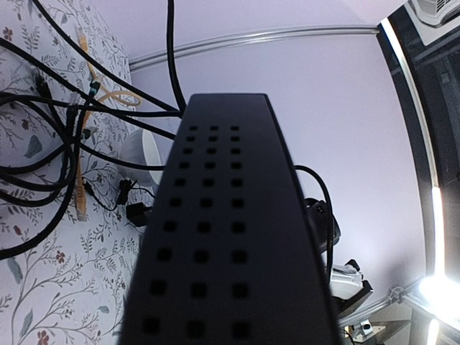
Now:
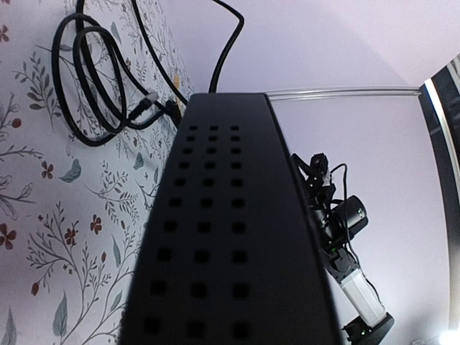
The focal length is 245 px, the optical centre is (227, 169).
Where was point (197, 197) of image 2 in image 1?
on the gripper
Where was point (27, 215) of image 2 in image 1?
out of view
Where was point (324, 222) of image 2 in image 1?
hidden
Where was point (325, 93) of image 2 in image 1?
[273, 35]
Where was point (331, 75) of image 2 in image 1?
[278, 14]
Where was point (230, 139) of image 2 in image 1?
on the gripper
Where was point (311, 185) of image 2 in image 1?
hidden
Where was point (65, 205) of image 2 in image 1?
out of view
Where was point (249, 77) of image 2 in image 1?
[183, 25]
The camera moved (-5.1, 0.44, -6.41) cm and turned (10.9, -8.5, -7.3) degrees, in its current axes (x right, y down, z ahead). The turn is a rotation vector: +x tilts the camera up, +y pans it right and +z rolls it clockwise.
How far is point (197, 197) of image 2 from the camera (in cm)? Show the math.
Match in image 1: it moves with the camera, so can't triangulate
Estimated depth ≈ 4.9 cm
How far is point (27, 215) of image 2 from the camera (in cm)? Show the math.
Match in image 1: out of view, so can't triangulate
Estimated depth ≈ 10.8 cm
